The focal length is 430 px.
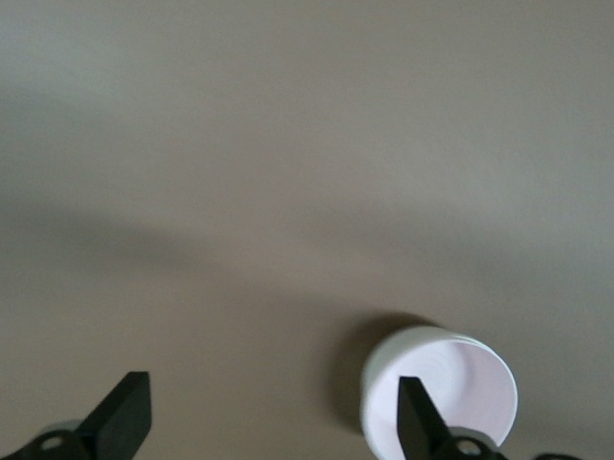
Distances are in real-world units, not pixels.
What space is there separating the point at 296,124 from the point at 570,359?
313mm

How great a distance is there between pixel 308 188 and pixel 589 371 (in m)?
0.301

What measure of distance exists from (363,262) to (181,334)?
0.154m

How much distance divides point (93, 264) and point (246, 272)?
11.5 cm

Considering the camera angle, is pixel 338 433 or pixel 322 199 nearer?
pixel 322 199

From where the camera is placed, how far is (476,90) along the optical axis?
32.3 cm

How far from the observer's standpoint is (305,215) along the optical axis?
0.328m

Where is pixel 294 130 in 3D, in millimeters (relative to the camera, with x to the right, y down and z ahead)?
(-9, -74, 316)

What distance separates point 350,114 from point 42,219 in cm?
23.9

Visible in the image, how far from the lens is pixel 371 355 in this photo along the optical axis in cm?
35.0

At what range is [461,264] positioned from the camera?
1.135 feet

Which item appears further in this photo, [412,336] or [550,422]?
[550,422]

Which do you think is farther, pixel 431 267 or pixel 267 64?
pixel 431 267

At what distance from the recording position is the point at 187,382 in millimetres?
341

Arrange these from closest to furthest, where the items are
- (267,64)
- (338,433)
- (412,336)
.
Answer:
(267,64), (412,336), (338,433)

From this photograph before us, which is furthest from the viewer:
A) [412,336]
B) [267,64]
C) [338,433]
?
[338,433]

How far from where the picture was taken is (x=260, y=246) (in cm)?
32.8

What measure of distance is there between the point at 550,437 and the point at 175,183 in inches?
15.57

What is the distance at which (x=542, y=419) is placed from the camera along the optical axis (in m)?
0.379

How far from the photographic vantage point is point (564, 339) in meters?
0.368

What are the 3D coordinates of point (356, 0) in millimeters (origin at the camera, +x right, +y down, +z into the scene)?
(35, -163, 305)

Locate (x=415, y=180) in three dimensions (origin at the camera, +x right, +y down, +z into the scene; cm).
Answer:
(8.4, -3.8, 33.1)

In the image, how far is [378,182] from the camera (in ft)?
1.080
